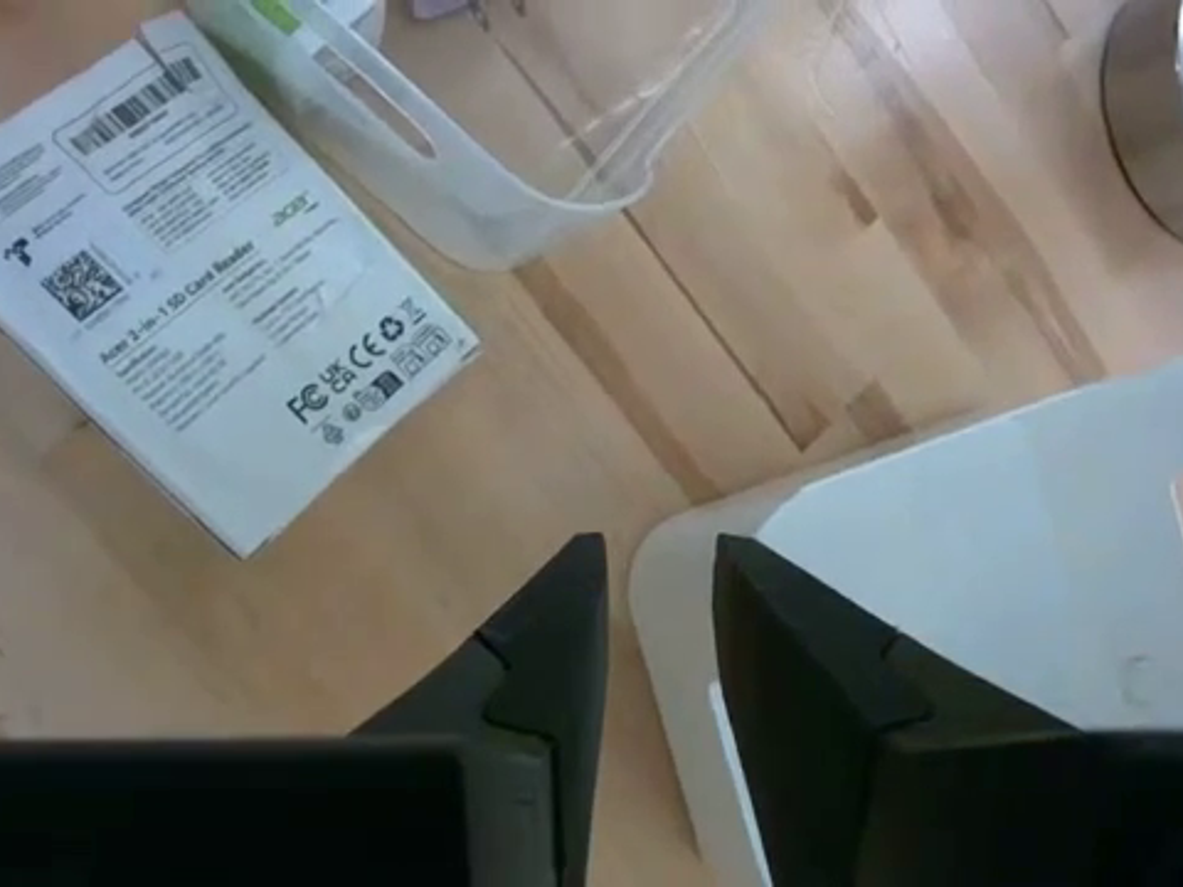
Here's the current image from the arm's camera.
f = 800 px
Prompt: Find a white bin. Give the pixel, then the depth in mm.
Response: (999,619), 288 millimeters

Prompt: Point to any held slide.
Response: I can't find the held slide in this picture.

